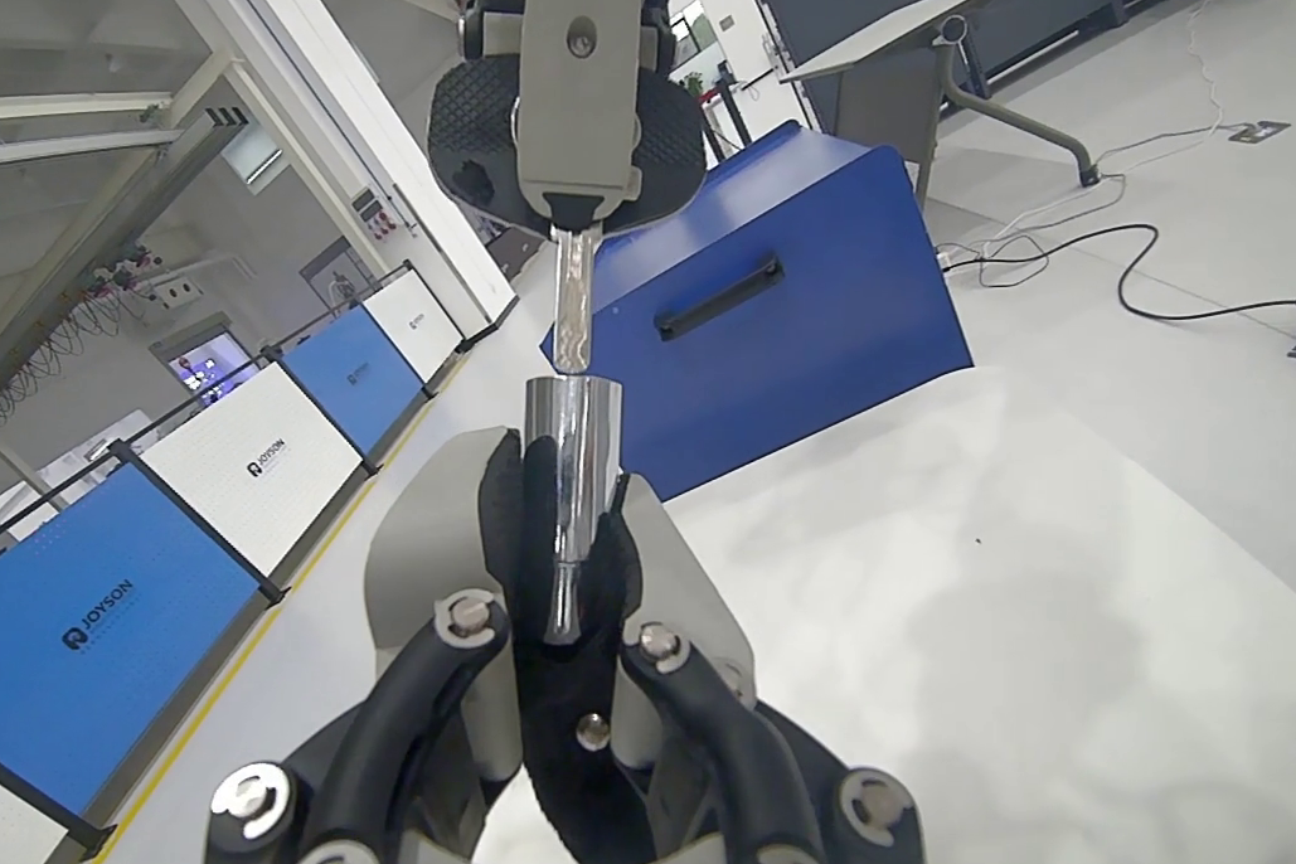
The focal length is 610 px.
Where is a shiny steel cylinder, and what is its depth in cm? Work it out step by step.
Pixel: (572, 408)
Endpoints: (573, 375), (573, 641)
Size in the image = 641 - 375 = 266 px
True size ≈ 4.8 cm
Depth = focal length * true size / size in the image = 610 * 4.8 / 266 = 11.0 cm
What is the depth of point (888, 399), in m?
0.66
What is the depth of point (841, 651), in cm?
41.1
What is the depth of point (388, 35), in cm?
601.8
